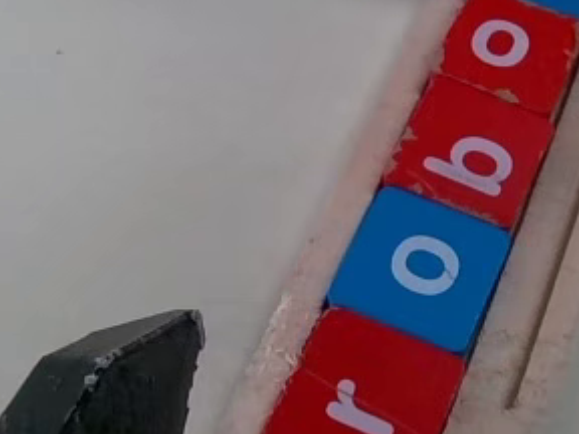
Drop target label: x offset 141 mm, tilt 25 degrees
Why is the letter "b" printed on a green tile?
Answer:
The "b" is actually on a red tile, not a green one.
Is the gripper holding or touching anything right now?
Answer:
No, the dark gripper tip in view doesn't appear to be holding or touching anything.
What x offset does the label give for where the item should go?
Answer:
The label gives an x offset of 141 mm.
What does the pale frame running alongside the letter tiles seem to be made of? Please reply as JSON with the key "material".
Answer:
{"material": "wood"}
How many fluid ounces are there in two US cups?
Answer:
Two US cups hold 16 US fluid ounces.
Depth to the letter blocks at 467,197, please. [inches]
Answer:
6.7 in, roughly.
